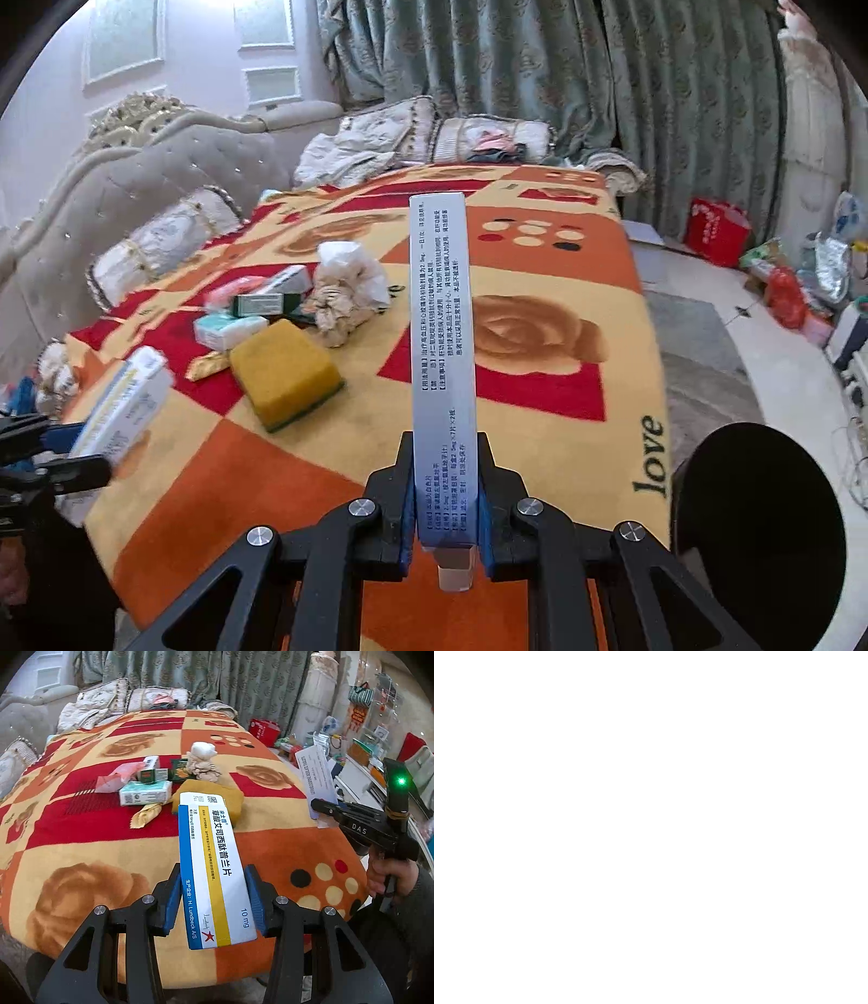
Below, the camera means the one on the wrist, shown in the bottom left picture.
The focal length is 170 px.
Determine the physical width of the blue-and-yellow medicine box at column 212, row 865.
41 millimeters
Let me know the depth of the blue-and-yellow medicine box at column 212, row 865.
108 millimeters
